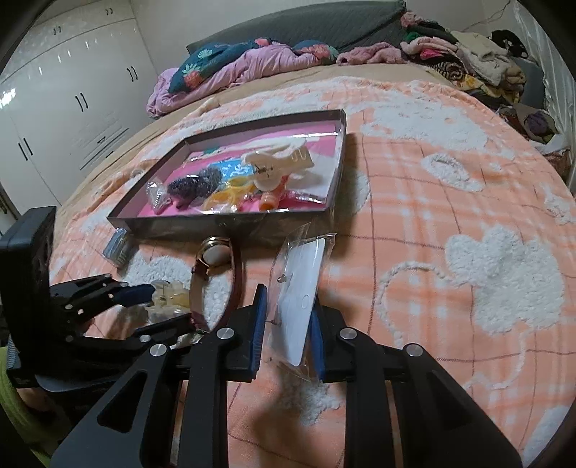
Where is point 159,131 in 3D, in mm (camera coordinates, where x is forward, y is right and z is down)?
(859, -620, -513)

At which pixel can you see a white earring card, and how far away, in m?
[299,288], 0.115 m

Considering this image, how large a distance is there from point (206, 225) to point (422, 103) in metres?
0.49

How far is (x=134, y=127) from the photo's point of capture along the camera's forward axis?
191.3 centimetres

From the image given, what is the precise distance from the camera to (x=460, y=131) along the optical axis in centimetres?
24.2

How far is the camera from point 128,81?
1.61 meters

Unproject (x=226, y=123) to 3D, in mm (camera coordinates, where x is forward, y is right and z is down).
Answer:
(466, -143, -271)

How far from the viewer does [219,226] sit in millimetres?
175

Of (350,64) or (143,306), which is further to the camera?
(350,64)

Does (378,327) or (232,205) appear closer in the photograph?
(378,327)

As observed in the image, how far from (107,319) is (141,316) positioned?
63 mm

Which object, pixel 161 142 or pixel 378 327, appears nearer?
pixel 378 327

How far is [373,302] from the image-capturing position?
128 millimetres

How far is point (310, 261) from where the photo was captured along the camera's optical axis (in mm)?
117

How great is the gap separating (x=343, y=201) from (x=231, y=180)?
0.409 ft

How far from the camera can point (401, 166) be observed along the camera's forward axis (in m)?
0.21

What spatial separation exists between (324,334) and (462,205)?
0.587 feet

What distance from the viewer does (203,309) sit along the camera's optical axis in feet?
0.53
